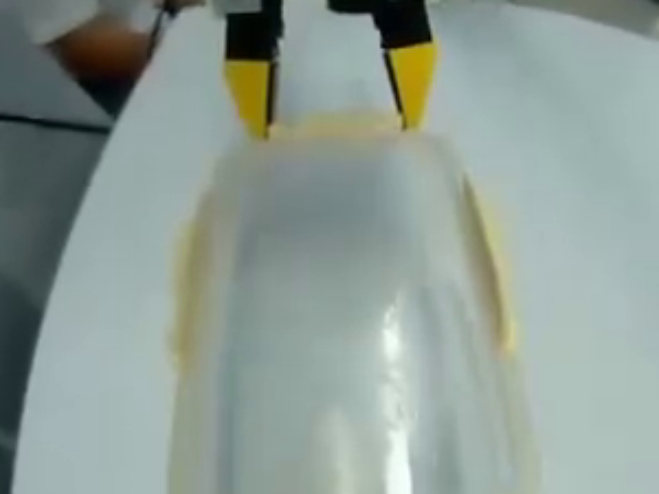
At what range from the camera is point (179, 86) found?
0.41 m

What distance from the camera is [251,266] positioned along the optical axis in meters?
0.21

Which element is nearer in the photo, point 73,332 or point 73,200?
point 73,332

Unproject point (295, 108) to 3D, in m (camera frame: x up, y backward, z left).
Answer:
(0.116, -0.374, 0.028)

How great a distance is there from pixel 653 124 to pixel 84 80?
29.35 inches

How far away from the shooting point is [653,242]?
0.935ft

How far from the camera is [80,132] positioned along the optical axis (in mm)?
354

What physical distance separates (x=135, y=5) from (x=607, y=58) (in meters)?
0.75

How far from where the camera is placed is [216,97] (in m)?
0.39

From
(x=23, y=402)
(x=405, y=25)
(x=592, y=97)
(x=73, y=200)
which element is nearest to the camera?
(x=405, y=25)

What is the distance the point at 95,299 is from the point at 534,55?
0.49 m

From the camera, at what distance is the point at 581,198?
310 mm

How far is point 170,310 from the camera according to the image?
0.828ft

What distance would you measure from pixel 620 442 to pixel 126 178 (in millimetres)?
370

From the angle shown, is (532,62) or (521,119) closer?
(521,119)

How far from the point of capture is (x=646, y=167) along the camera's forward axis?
34.4 cm

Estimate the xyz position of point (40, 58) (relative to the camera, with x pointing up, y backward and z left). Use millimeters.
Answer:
(176, -322, 244)

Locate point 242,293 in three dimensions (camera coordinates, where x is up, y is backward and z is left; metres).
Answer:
(-0.020, -0.203, 0.038)

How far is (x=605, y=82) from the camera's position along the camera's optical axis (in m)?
0.44

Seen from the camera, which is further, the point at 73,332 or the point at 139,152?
the point at 139,152

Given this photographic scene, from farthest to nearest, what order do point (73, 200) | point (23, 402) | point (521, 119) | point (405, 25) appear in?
1. point (521, 119)
2. point (73, 200)
3. point (23, 402)
4. point (405, 25)

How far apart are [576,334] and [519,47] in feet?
1.25

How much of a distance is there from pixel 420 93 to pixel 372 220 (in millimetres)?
69
